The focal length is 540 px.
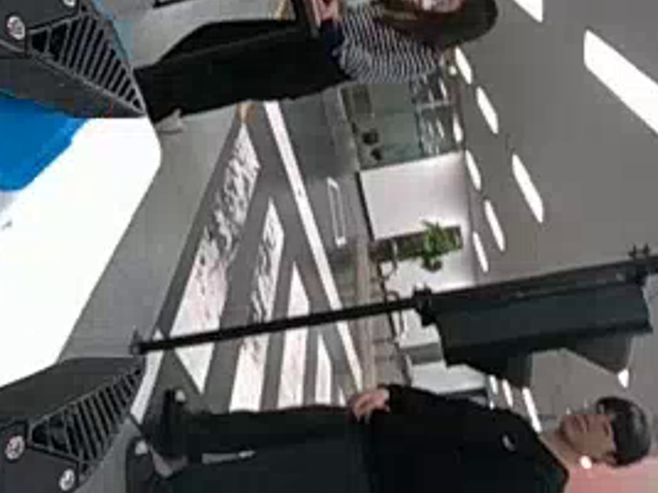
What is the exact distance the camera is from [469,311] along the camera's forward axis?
6.324ft

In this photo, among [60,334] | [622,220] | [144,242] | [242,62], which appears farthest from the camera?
[622,220]

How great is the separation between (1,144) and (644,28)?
379.1 cm

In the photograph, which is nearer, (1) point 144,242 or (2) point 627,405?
(2) point 627,405

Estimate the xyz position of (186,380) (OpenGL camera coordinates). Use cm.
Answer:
(-65.7, -61.6, -246.6)

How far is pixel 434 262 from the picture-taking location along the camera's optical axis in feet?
23.234

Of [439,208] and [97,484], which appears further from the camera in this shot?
[439,208]

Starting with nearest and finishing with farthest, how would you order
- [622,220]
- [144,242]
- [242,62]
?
[242,62] → [144,242] → [622,220]

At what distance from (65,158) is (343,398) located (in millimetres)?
5727

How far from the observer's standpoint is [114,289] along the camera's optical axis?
2.048 metres

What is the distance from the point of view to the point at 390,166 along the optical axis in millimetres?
7110

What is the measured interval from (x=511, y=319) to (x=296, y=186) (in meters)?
4.038

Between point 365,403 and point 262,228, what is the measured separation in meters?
2.529

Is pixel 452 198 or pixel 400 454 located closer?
pixel 400 454

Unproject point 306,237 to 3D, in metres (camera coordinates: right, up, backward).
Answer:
(-0.240, 0.094, -5.743)

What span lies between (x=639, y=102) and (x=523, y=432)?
8.563ft

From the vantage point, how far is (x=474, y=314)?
1919mm

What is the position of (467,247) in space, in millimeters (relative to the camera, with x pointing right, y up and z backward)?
(1798, -14, -7002)

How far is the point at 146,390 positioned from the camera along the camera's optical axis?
211.2 cm

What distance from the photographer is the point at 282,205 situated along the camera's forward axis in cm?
489.4

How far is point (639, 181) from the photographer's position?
3.645 metres

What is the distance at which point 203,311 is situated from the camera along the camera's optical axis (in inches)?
110.09

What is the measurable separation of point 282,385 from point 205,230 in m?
1.488
